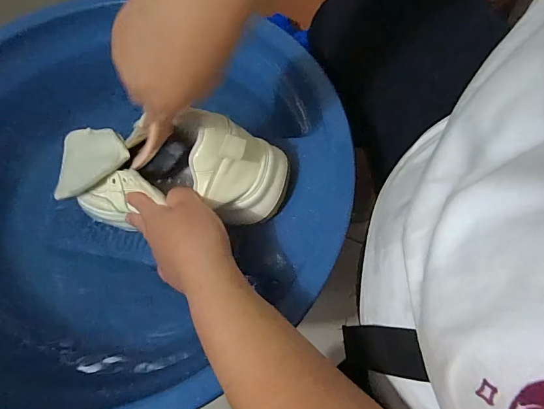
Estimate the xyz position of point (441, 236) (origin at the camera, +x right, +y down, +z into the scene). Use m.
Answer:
(0.088, 0.016, 0.202)

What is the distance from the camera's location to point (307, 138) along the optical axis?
0.412 metres

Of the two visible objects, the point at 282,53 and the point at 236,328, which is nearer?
the point at 236,328

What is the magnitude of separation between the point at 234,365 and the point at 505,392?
148mm

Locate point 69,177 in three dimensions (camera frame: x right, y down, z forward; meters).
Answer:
(-0.217, -0.029, 0.421)

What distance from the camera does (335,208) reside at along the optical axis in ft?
1.183

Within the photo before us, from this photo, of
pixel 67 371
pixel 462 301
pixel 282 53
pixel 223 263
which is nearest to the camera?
pixel 462 301

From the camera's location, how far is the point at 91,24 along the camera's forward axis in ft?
1.650

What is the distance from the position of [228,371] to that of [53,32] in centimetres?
47.1

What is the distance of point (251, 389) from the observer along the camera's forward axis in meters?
0.233

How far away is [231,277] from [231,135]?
0.122 m

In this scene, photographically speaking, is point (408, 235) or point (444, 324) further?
point (408, 235)

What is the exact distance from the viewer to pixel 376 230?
13.29 inches

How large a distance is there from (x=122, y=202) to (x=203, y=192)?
0.365 feet

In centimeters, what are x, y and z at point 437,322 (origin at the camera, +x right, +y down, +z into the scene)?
(8.0, 5.7, 19.1)

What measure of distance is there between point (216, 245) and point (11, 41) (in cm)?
39.9

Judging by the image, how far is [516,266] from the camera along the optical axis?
0.159 metres

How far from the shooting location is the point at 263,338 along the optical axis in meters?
0.246

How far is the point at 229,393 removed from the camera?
0.245 metres

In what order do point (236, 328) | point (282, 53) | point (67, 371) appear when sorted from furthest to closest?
1. point (282, 53)
2. point (67, 371)
3. point (236, 328)

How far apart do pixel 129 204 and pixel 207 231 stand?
0.425ft

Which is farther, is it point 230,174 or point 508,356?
point 230,174

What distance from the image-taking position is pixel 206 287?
0.879ft
